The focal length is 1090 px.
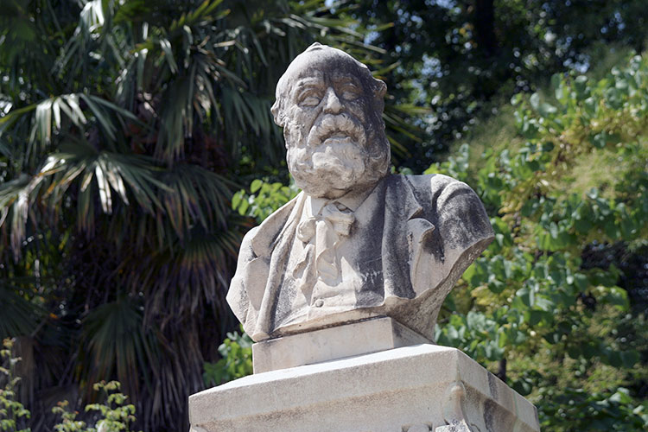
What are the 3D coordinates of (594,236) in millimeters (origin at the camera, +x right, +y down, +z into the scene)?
(1691, 127, 6797)

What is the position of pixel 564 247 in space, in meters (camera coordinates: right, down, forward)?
(1.48, 0.19, 6.71)

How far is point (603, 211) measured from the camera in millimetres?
6570

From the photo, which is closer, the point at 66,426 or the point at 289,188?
the point at 66,426

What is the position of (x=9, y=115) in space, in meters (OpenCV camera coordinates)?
(-2.57, -0.82, 8.91)

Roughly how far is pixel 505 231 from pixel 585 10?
20.9 ft

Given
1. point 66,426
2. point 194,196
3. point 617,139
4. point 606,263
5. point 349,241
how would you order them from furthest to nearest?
1. point 606,263
2. point 194,196
3. point 617,139
4. point 66,426
5. point 349,241

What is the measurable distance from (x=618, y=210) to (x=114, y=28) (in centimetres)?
511

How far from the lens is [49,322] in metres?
9.27

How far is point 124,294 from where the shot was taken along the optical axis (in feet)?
29.6

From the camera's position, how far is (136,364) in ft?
28.9

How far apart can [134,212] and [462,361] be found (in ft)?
19.3

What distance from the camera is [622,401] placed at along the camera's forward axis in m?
7.00

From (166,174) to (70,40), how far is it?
1768mm

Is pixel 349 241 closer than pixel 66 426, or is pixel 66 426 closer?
pixel 349 241

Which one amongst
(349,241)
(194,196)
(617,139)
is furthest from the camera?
(194,196)

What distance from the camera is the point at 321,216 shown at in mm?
3967

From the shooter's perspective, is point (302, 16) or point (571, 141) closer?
point (571, 141)

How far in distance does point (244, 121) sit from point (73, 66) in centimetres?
158

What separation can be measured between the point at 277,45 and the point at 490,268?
159 inches

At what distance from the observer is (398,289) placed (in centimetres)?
374

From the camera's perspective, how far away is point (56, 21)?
970 cm

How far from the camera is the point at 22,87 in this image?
32.2 feet
